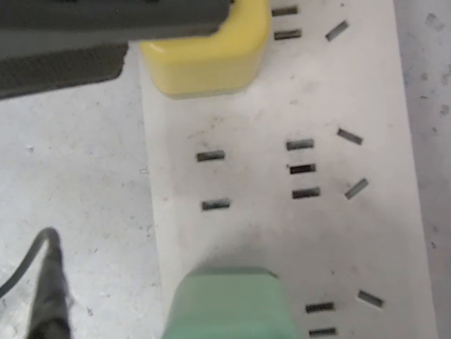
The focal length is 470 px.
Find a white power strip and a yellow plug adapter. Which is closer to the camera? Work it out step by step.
White power strip: at (282, 166), depth ≈ 14.2 cm
Yellow plug adapter: at (197, 63), depth ≈ 10.8 cm
Depths: 10.8 < 14.2
Closer: yellow plug adapter
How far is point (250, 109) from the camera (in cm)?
14.3
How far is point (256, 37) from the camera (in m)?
0.102
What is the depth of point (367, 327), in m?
0.140
